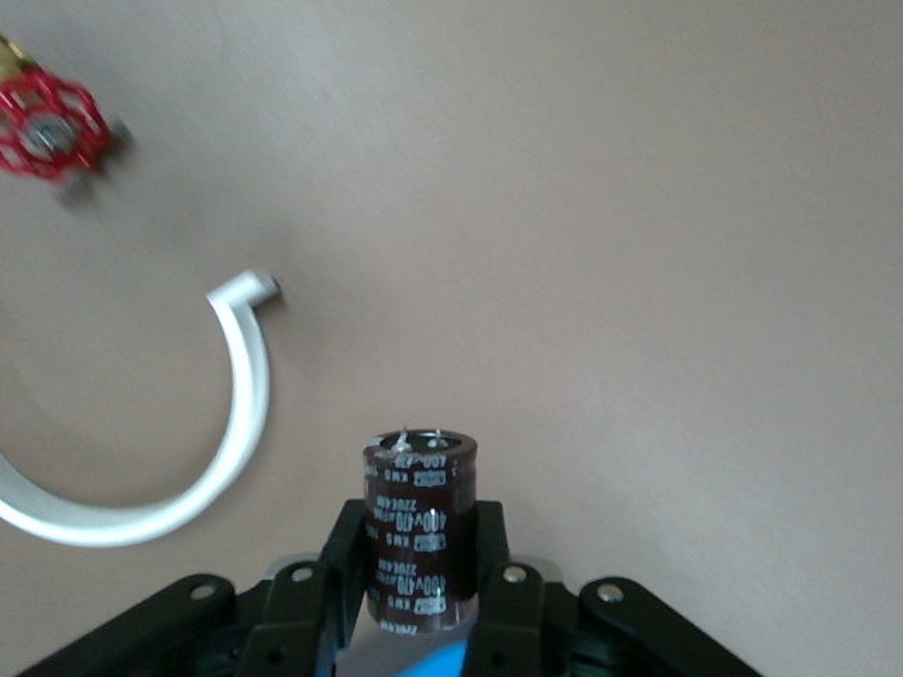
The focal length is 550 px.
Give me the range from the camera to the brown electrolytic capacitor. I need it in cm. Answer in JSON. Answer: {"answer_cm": 13.3}
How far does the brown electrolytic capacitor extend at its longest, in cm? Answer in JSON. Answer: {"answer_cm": 5.0}
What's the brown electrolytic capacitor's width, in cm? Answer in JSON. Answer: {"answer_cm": 2.8}
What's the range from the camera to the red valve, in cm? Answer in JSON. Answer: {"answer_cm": 24.2}
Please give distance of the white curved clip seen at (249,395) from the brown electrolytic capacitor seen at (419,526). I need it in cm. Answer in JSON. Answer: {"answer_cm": 15.9}
